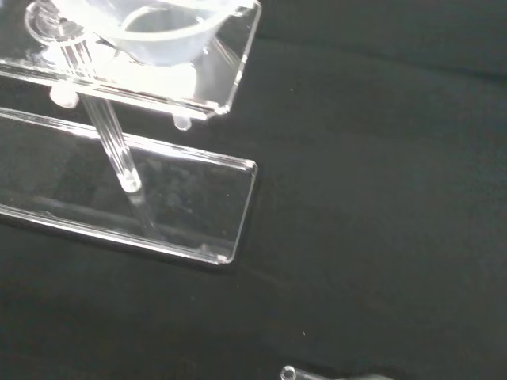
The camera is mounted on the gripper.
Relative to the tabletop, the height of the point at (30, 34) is 184 mm.
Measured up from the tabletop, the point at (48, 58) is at 183 mm.
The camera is 369 mm above the tabletop.
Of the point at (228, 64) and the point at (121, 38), the point at (228, 64) is lower.
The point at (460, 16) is 0 mm above the tabletop.
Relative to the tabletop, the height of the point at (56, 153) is 0 mm.
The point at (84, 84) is 182 mm above the tabletop.
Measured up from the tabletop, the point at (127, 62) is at 184 mm.
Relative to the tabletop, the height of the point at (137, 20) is 188 mm.
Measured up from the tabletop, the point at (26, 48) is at 184 mm.
